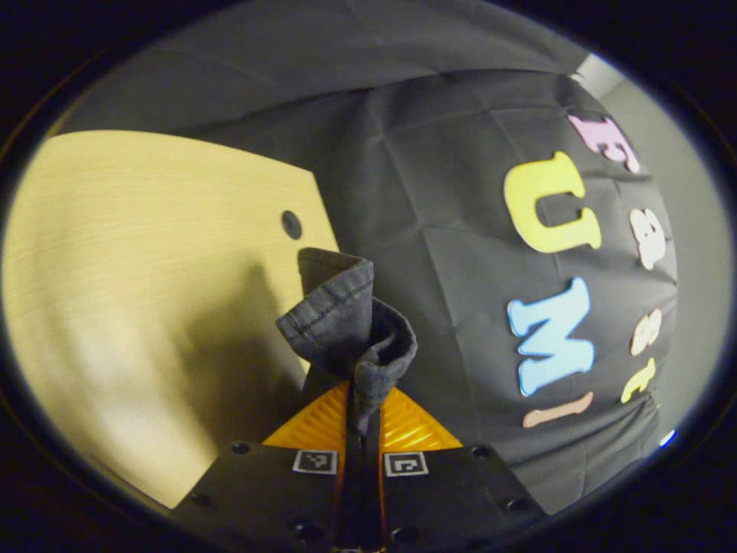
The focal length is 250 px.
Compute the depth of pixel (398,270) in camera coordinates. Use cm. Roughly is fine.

77 cm

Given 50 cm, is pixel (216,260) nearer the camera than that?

yes

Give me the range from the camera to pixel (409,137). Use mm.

751 mm

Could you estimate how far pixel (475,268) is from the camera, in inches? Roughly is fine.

28 in

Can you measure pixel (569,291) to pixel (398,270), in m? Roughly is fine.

0.61 m

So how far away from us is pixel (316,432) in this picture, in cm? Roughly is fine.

8 cm

